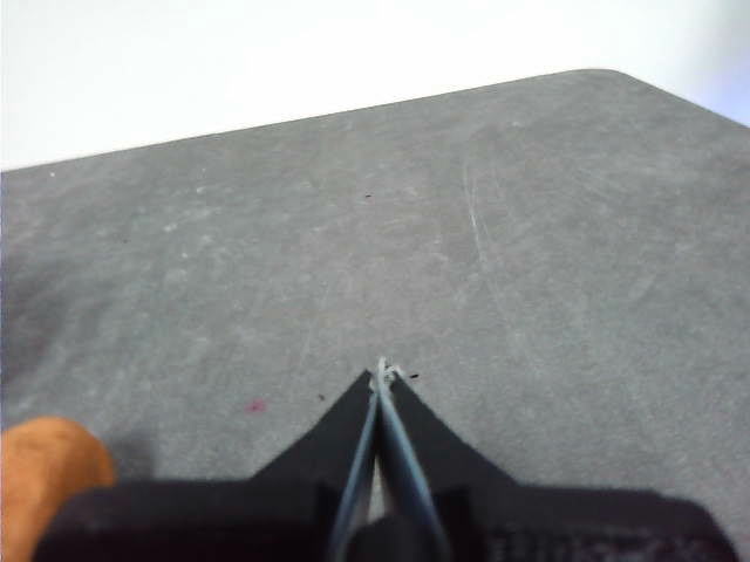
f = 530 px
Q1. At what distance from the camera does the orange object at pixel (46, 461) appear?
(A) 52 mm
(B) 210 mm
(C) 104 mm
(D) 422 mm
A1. B

